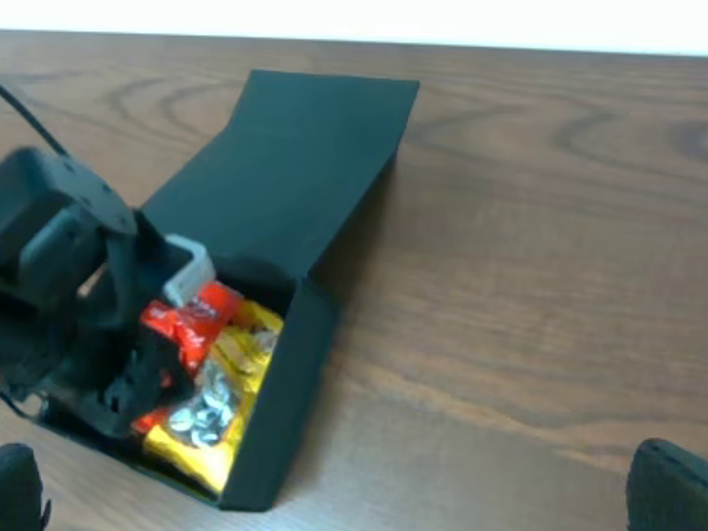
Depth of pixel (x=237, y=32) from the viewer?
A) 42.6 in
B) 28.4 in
B
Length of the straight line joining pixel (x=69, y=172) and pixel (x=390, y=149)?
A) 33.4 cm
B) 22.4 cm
A
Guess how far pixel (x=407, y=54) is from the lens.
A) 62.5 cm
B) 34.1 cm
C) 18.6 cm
A
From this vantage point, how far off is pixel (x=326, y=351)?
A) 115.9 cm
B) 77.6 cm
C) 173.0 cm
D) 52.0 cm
D
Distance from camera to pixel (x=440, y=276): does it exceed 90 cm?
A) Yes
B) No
B
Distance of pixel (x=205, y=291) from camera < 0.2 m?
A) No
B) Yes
A
